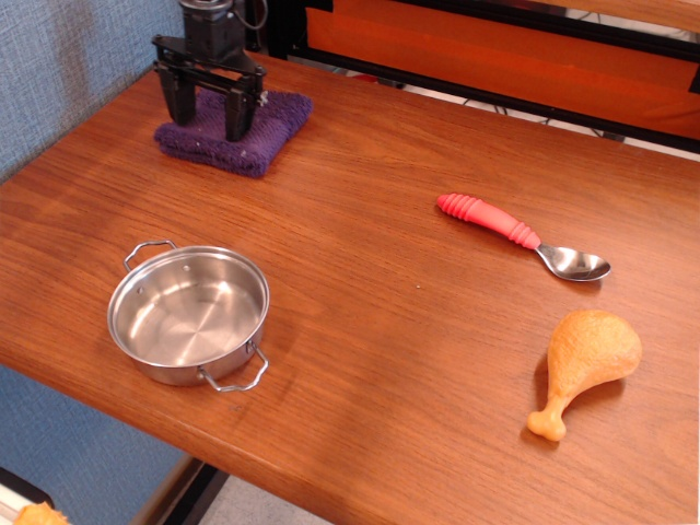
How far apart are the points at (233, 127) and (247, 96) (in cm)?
3.1
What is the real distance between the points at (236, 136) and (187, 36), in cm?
8.6
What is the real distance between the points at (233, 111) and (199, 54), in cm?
5.0
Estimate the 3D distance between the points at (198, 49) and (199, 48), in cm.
0.2
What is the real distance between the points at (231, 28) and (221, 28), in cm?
1.5
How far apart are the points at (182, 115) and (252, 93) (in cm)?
8.0
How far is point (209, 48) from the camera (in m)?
0.510
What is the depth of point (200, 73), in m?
0.539
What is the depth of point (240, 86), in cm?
52.3
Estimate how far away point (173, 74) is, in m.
0.538
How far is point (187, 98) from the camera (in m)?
0.570
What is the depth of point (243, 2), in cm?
52.3
